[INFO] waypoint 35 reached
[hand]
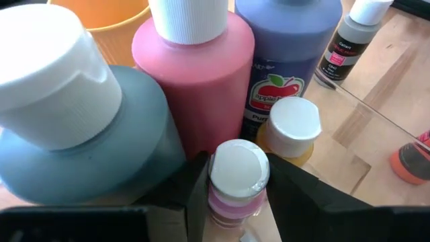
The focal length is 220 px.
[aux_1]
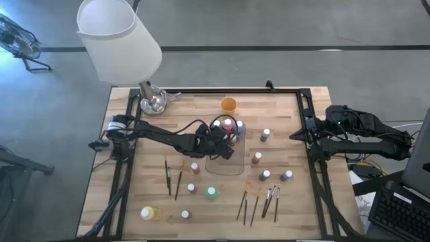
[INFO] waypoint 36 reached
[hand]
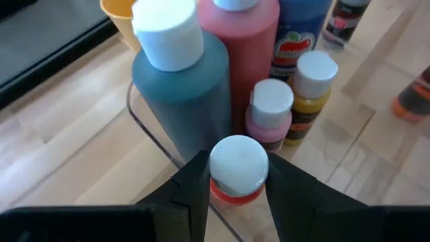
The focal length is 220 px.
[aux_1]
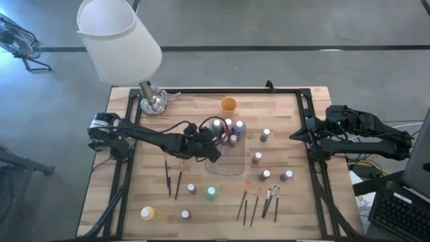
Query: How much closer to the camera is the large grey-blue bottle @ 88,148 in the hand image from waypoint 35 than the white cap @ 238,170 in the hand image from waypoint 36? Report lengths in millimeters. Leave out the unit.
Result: 39
